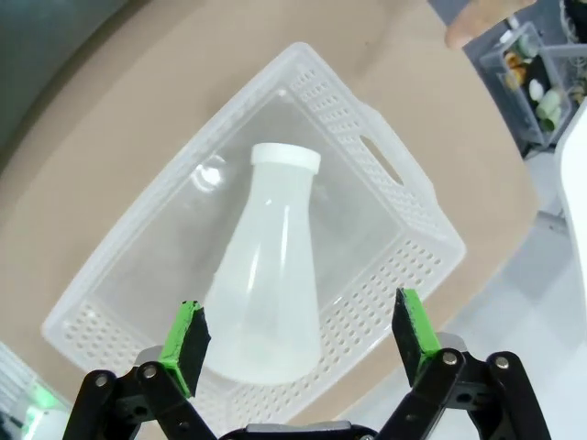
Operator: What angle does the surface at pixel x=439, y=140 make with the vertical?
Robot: Roughly 90 deg
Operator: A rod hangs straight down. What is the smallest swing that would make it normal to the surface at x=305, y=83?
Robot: Roughly 86 deg
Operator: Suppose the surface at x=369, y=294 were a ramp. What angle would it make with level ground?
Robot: Roughly 87 deg
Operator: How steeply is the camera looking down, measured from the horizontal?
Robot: Roughly 73 deg
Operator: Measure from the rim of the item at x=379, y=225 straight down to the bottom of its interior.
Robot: Roughly 3 inches
